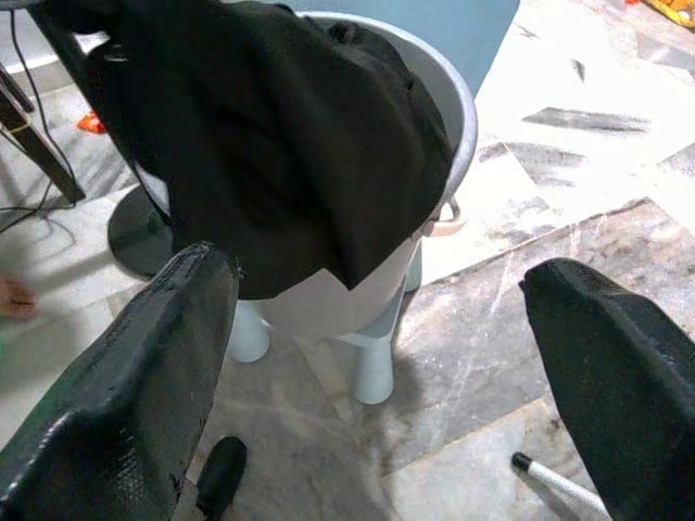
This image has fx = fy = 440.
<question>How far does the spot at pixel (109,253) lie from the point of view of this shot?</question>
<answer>100.1 cm</answer>
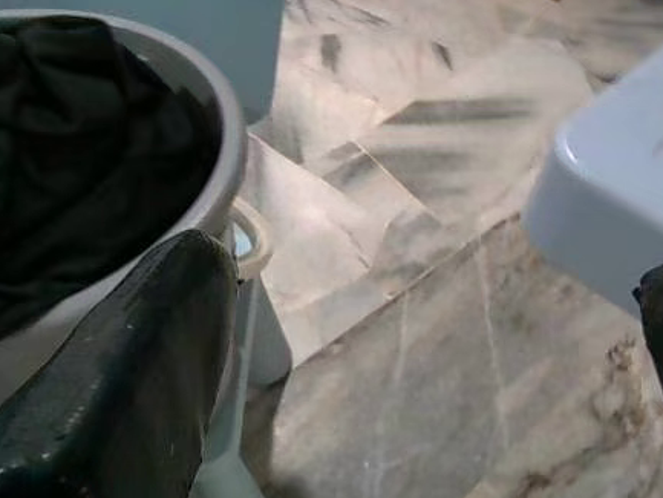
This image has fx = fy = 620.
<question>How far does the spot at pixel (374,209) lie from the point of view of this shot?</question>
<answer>118.1 cm</answer>
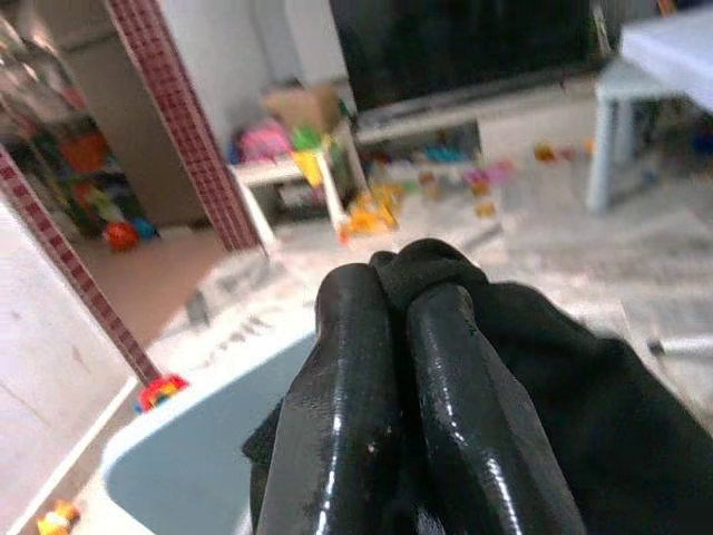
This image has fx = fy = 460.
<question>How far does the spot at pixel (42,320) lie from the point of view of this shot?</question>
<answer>115.3 cm</answer>
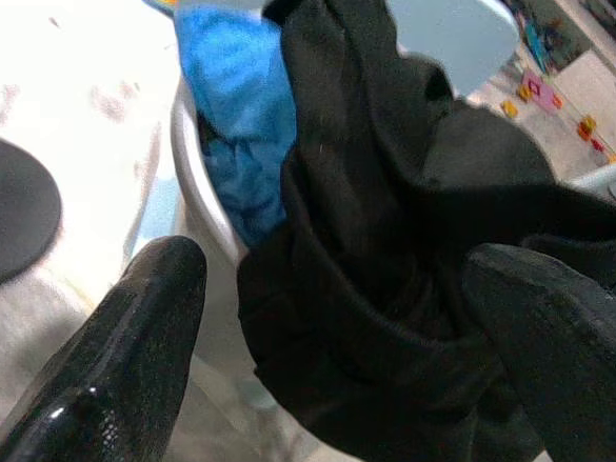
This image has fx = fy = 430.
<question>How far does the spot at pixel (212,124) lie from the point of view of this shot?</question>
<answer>28.0 cm</answer>
